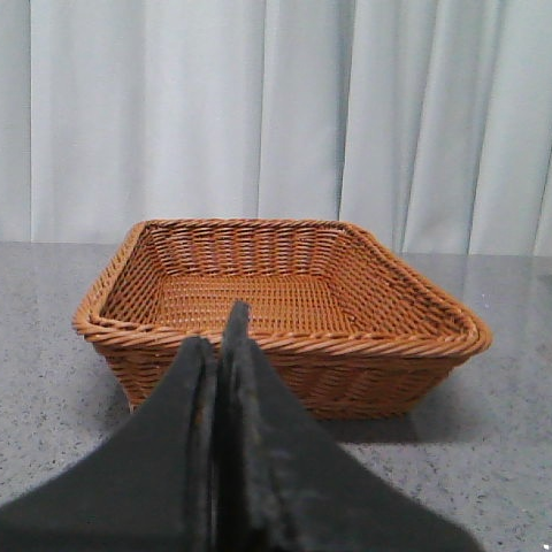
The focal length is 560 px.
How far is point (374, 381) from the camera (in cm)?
32.0
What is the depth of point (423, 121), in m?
0.764
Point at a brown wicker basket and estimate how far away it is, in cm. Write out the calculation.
Position in the image: (281, 345)
Edges: (78, 307), (488, 327)
Span in pixels = sqrt((488 - 78)^2 + (327 - 307)^2) = 410 px
Actual span ≈ 24.0 cm
Distance from the camera = focal length * actual span / span in pixels = 560 * 24.0 / 410 = 32.8 cm
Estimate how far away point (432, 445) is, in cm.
32.7
